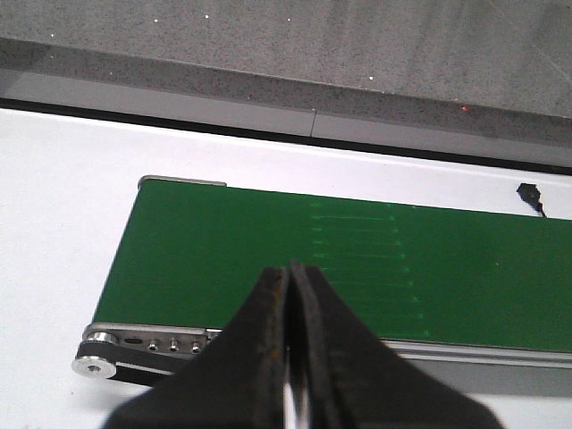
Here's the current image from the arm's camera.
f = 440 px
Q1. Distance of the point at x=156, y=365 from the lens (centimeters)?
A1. 29.8 cm.

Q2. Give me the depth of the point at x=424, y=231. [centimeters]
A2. 41.6 cm.

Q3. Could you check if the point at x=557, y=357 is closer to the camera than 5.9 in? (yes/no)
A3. No.

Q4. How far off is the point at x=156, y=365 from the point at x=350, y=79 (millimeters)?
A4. 417 mm.

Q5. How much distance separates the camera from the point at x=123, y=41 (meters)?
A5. 0.551 m.

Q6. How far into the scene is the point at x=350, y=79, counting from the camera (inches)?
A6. 22.5 in.

